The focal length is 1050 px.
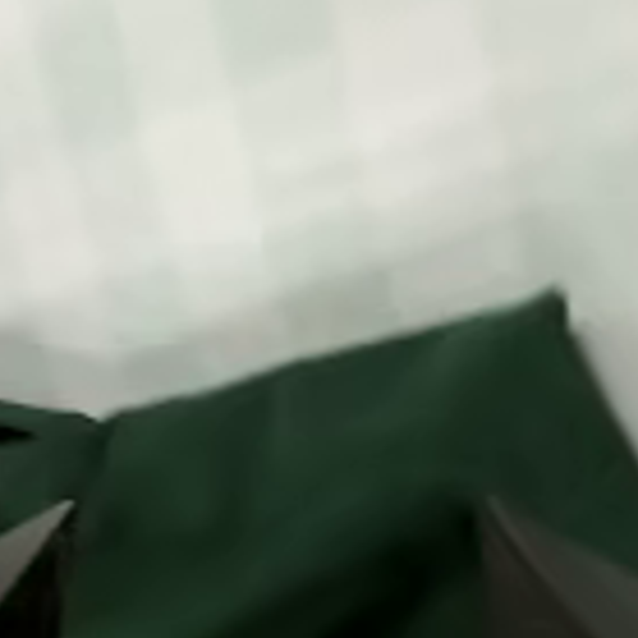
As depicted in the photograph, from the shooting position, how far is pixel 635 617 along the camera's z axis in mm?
144

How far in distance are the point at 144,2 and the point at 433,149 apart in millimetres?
105

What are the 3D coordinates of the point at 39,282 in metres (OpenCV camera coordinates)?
(-0.101, -0.013, 0.376)

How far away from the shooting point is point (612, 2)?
226mm

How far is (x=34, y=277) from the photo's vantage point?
1.237 feet

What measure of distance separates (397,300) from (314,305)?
2.8 cm

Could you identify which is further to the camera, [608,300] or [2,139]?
[2,139]

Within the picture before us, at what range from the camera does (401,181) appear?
10.66 inches

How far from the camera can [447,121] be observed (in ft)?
0.846

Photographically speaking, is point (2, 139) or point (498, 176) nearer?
point (498, 176)

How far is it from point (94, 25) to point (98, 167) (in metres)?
0.045

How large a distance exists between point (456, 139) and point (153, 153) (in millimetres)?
107

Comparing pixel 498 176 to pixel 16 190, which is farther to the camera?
pixel 16 190

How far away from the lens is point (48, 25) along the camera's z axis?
335 millimetres

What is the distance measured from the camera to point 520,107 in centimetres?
24.5

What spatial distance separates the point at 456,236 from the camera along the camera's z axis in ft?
0.872

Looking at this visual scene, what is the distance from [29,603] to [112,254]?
19.5cm

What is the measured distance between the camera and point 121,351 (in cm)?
36.0

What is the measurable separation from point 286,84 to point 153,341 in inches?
4.19

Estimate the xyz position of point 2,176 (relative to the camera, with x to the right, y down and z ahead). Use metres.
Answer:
(-0.113, -0.051, 0.371)

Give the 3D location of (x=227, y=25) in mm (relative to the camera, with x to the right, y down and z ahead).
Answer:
(-25, -81, 291)
